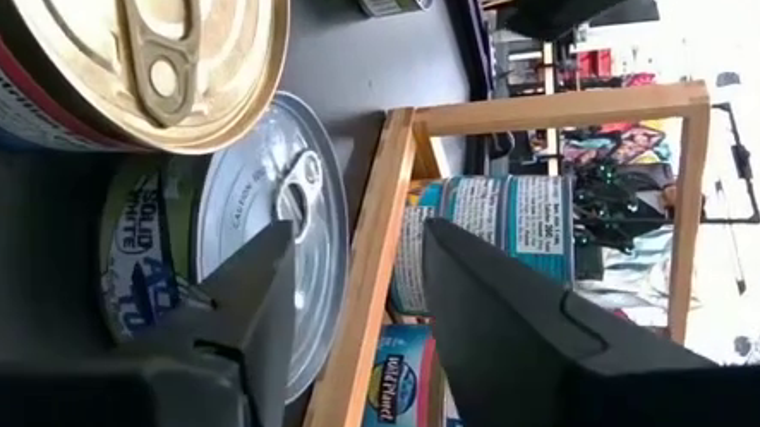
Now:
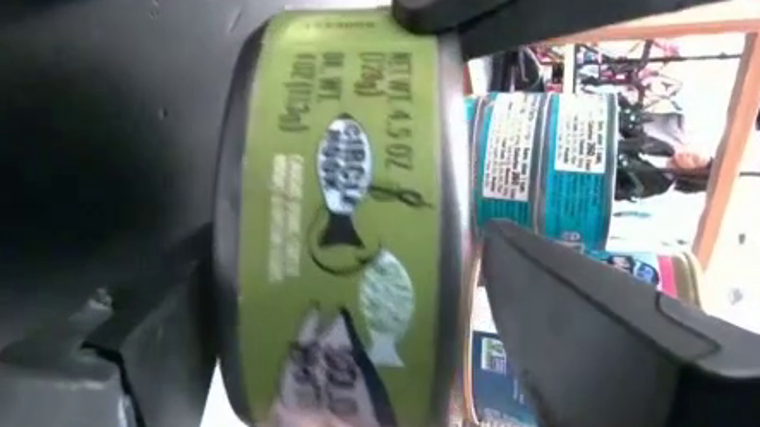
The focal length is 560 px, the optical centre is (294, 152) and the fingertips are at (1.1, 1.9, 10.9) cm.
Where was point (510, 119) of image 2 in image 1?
[472, 203]
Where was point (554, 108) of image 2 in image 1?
[513, 192]
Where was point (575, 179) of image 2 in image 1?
[537, 260]
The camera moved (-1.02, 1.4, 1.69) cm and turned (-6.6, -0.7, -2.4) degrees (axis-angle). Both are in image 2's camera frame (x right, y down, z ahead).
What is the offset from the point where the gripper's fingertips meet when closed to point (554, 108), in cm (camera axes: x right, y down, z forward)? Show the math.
Same point in image 1: (513, 192)
Lens distortion: small
Corrected for the turn = (513, 192) rotated by (6.6, 0.7, 2.4) degrees = (520, 137)
Parallax in x = 520 − 554 = -34 px
Pixels from centre = 520 − 294 = 226 px
Depth = (focal length × move right − pixels from centre × move ahead) / parallax = (560 × (-1.02) − 226 × 1.69) / (-34) = (-571.2 − 381.94) / (-34) = -953.14 / (-34) = 28.0 cm
Right of the camera = (x − centre x) × depth / focal length = (554 − 294) × 28.0 / 560 = 13.0 cm
Down from the camera = (y − centre y) × depth / focal length = (108 − 152) × 28.0 / 560 = -2.2 cm
Offset = (right, down, depth) − fingertips = (13.0, -2.2, 28.0) − (1.1, 1.9, 10.9) = (11.9, -4.1, 17.1) cm
Between the fingers? no
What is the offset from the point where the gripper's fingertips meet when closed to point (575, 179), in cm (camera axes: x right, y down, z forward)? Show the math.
Same point in image 1: (537, 260)
Lens distortion: small
Corrected for the turn = (537, 260) rotated by (6.6, 0.7, 2.4) degrees = (538, 205)
Parallax in x = 538 − 575 = -37 px
Pixels from centre = 538 − 294 = 244 px
Depth = (focal length × move right − pixels from centre × move ahead) / parallax = (560 × (-1.02) − 244 × 1.69) / (-37) = (-571.2 − 412.36) / (-37) = -983.56 / (-37) = 26.6 cm
Right of the camera ≈ 13.5 cm
Down from the camera ≈ 1.3 cm
Offset = (right, down, depth) − fingertips = (13.5, 1.3, 26.6) − (1.1, 1.9, 10.9) = (12.4, -0.6, 15.7) cm
Between the fingers? no
